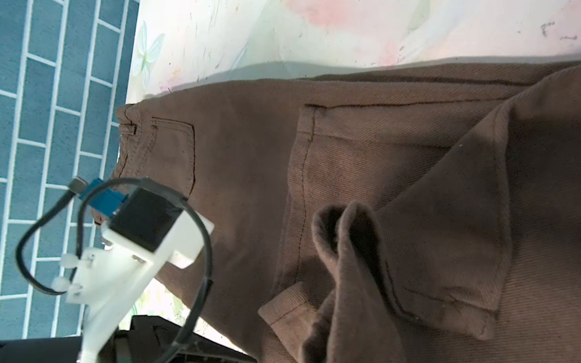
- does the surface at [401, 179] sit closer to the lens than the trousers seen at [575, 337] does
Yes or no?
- no
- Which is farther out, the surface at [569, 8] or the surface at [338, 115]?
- the surface at [338, 115]
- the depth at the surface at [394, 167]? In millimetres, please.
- approximately 189 mm
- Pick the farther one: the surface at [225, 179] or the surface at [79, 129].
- the surface at [79, 129]
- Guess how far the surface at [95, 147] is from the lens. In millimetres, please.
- approximately 593 mm
